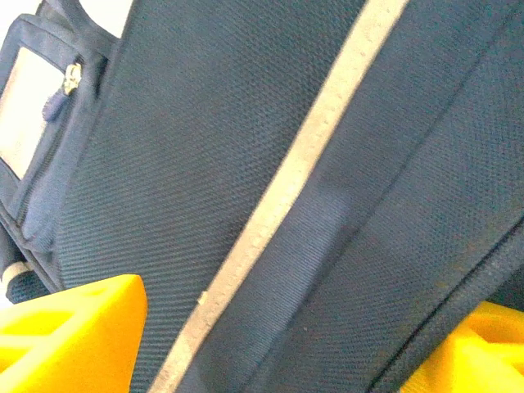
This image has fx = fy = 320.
### How much approach distance remains between the fingertips and the zipper at [64, 94] in centimetres? Tell me briefly.
Looks like 12.2 centimeters.

### Check whether the zipper at [64, 94] lies right of the TCP.
Nope.

